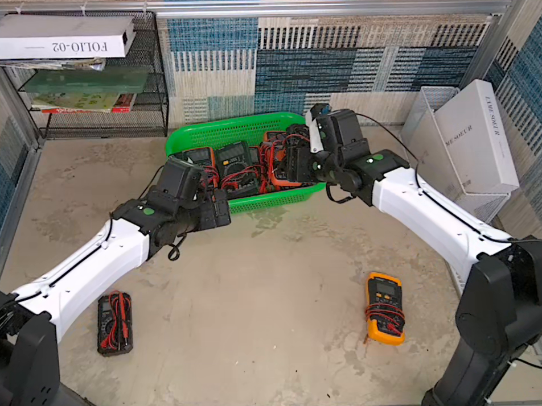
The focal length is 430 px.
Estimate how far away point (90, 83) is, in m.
0.957
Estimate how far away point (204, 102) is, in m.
1.196
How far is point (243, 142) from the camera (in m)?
1.100
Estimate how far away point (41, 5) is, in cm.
93.9
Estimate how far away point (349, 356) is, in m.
0.848
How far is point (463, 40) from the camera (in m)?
1.059
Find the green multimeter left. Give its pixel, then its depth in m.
(238, 179), 0.999 m
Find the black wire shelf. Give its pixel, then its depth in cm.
(126, 95), 106.6 cm
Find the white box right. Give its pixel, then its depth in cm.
(471, 128), 95.2 cm
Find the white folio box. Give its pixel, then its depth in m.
(34, 36), 0.802 m
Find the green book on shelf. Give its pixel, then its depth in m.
(70, 79), 1.010 m
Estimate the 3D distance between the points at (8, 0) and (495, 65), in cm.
114.4
